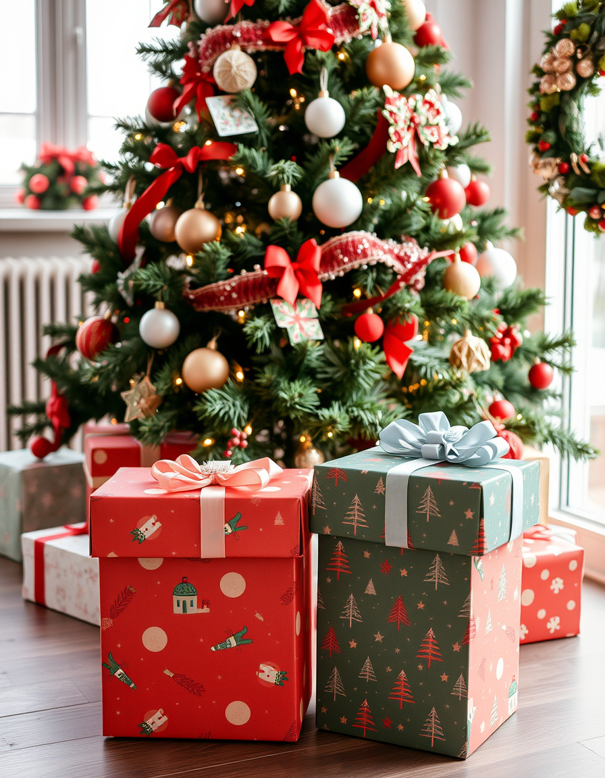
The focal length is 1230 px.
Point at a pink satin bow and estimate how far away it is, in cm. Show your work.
Pixel: (214, 474)
Endpoints: (152, 474), (277, 474)
Size in the image = 277 - 152 = 125 px
True size: about 15.8 cm
Distance = focal length * true size / size in the image = 1230 * 15.8 / 125 = 155.5 cm
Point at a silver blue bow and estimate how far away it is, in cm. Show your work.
Pixel: (444, 440)
Endpoints: (380, 434), (509, 446)
Size in the image = sqrt((509 - 380)^2 + (446 - 434)^2) = 130 px
True size: about 16.7 cm
Distance = focal length * true size / size in the image = 1230 * 16.7 / 130 = 158.0 cm
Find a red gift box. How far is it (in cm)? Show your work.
Pixel: (203, 610)
Endpoints: (189, 491), (219, 737)
Size in the image = sqrt((219 - 189)^2 + (737 - 491)^2) = 248 px
True size: about 30.6 cm
Distance = focal length * true size / size in the image = 1230 * 30.6 / 248 = 151.8 cm
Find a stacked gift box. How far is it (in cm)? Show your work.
Pixel: (420, 598)
Endpoints: (410, 745), (425, 463)
Size in the image = sqrt((425 - 410)^2 + (745 - 463)^2) = 282 px
True size: about 34.7 cm
Distance = focal length * true size / size in the image = 1230 * 34.7 / 282 = 151.4 cm
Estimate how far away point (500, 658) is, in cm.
156.9
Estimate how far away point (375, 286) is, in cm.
192.0
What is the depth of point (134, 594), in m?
1.532
